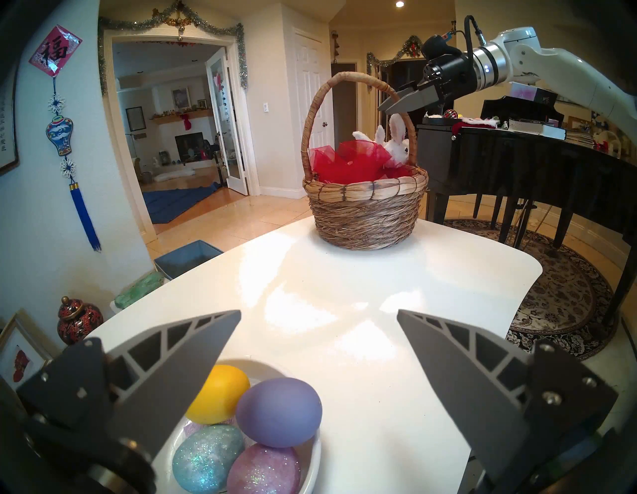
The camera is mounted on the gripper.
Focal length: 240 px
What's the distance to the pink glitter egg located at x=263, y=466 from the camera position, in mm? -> approximately 118 millimeters
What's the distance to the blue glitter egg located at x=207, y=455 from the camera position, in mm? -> approximately 126 millimeters
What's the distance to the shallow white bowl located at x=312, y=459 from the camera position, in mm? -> approximately 127 millimeters
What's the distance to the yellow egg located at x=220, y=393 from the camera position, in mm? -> approximately 152 millimeters
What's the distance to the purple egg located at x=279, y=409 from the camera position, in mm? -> approximately 127 millimeters
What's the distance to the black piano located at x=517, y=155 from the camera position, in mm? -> approximately 861 millimeters
